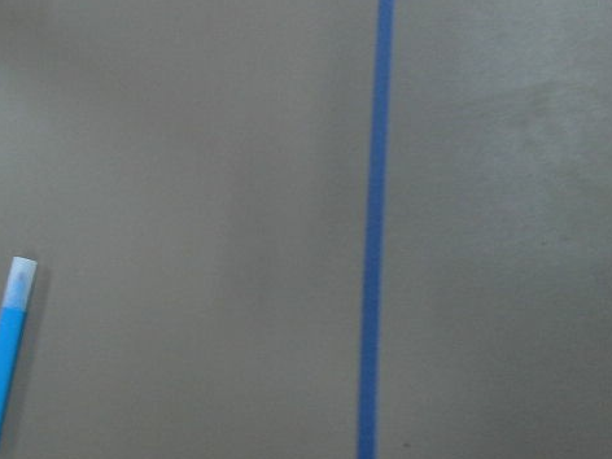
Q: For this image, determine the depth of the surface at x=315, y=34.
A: In this image, the depth of the surface at x=315, y=34 is roughly 38.9 centimetres.
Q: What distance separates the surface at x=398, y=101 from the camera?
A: Along the camera's viewing axis, the surface at x=398, y=101 is 35.8 centimetres out.
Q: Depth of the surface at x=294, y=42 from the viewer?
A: The surface at x=294, y=42 lies at roughly 39.3 centimetres from the camera.
